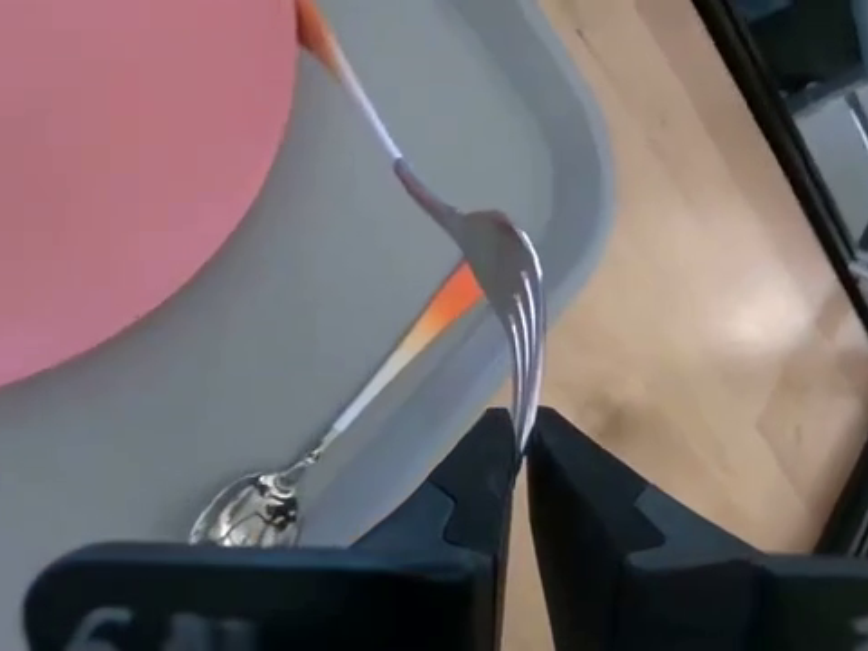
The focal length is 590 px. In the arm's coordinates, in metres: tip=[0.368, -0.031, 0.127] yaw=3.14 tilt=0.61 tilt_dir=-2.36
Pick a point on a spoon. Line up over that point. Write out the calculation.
Spoon: at (270, 507)
Going straight down, the gripper lands at: (336, 402)
Error right in the image ≈ -0.025 m
Error up in the image ≈ -0.038 m
Image right, in the arm's axes = (cos(yaw), sin(yaw)) = (cos(3.14), sin(3.14)) = (-1.000, 0.002)
Image up, in the arm's axes = (-sin(yaw), cos(yaw)) = (-0.002, -1.000)
Move = error right · image right + error up · image up = -0.025 · (-1.000, 0.002) + (-0.038) · (-0.002, -1.000) = (0.025, 0.038) m
New position = tip + move = (0.368, -0.031) + (0.025, 0.038) = (0.393, 0.007) m
Distance to move = √(0.025² + 0.038²) = 0.045 m
Lined up to begin with (within 0.02 m)? 0.045 ≥ 0.02, so no
